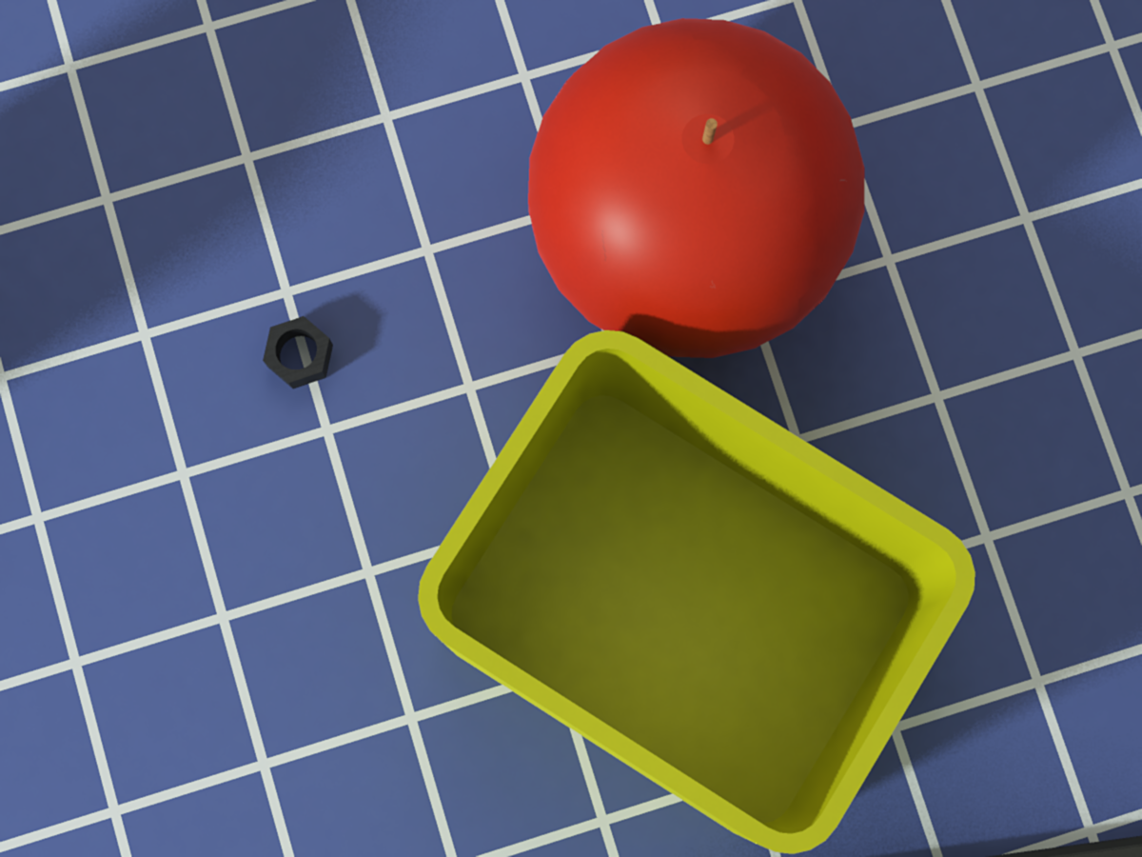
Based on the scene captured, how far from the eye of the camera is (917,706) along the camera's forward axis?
0.470m

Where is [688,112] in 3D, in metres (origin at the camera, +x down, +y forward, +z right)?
(-0.073, 0.416, 0.027)

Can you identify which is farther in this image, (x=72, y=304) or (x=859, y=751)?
(x=72, y=304)

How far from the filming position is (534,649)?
46.8cm

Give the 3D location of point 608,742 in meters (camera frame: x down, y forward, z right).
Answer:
(0.071, 0.408, 0.009)

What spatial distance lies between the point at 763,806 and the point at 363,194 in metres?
0.195

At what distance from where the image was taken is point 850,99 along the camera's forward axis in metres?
0.498

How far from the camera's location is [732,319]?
1.409 ft

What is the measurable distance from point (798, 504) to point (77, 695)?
0.636 feet

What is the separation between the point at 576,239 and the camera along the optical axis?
1.405 feet

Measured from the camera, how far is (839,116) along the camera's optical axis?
432mm

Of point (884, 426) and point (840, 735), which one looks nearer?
point (840, 735)

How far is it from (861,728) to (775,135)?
14.0 centimetres

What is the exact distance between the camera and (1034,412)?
483mm

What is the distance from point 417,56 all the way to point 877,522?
0.184m

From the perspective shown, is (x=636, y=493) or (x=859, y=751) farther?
(x=636, y=493)

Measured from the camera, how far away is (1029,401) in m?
0.484

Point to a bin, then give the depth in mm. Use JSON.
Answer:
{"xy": [698, 591], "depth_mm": 471}
